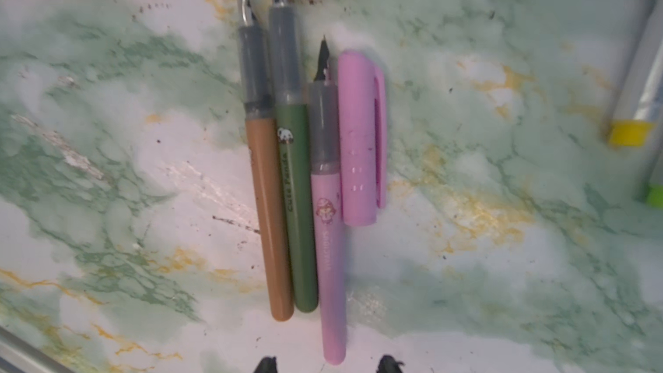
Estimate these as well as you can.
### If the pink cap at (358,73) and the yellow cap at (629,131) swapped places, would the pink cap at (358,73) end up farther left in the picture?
no

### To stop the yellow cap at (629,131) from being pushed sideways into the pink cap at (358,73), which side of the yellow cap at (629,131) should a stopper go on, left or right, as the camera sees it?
left

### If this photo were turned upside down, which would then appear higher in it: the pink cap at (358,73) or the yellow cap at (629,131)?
the yellow cap

